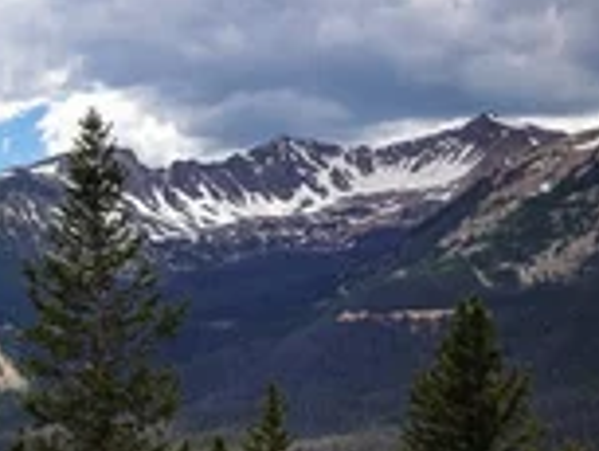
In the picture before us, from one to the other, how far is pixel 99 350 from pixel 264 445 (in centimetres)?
542

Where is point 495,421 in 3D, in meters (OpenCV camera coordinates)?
(4.60, 4.59, 41.62)

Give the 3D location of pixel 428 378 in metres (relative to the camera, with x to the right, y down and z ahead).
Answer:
(3.03, 3.57, 41.64)

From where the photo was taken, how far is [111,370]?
47.5 metres

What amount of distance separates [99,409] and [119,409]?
51cm

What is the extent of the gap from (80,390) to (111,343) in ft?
4.84

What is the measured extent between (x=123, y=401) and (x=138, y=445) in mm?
1259

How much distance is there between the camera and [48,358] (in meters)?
48.9

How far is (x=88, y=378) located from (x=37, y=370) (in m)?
1.32

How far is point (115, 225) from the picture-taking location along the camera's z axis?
157ft

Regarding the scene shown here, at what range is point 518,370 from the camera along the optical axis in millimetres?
41241

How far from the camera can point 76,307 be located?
1887 inches

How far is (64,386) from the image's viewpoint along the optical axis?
47783 millimetres

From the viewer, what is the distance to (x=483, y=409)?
41.5 meters

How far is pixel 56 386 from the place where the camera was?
4903 cm

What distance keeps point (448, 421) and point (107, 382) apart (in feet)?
32.5

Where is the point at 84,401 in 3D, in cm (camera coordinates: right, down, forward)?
(-559, 460, 4711)

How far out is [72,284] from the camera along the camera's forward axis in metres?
47.5
